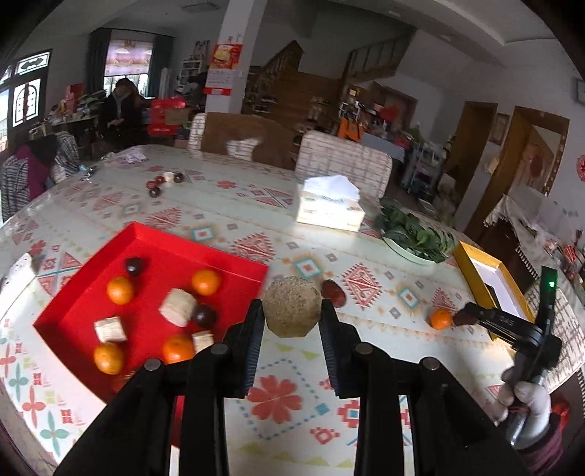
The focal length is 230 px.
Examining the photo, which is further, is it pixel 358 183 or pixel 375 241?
pixel 358 183

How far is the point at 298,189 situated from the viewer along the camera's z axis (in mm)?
458

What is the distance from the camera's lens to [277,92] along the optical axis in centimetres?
329.2

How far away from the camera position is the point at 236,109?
92.31 inches

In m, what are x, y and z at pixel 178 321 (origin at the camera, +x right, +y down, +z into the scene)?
(-0.121, 0.080, 0.211)

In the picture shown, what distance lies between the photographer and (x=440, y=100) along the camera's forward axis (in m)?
3.120

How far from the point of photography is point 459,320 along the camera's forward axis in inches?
10.68

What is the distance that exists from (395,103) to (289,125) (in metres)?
2.402

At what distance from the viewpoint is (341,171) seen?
2.994 ft

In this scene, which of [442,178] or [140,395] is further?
[442,178]

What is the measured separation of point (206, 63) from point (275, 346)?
6.400 metres

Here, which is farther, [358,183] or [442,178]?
[442,178]

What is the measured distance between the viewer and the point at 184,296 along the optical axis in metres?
0.222

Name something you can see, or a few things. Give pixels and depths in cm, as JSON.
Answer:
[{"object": "orange", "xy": [441, 319], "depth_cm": 29.1}, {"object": "reddish-brown fruit", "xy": [333, 293], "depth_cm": 29.4}, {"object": "red tray", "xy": [154, 238], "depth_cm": 30.1}]

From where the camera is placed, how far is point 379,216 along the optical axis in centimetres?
50.8

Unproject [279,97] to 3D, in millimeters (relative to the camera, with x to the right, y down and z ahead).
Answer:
(-209, -2595, 3283)

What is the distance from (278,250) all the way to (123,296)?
0.250m

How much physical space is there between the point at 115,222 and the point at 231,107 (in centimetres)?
249.3
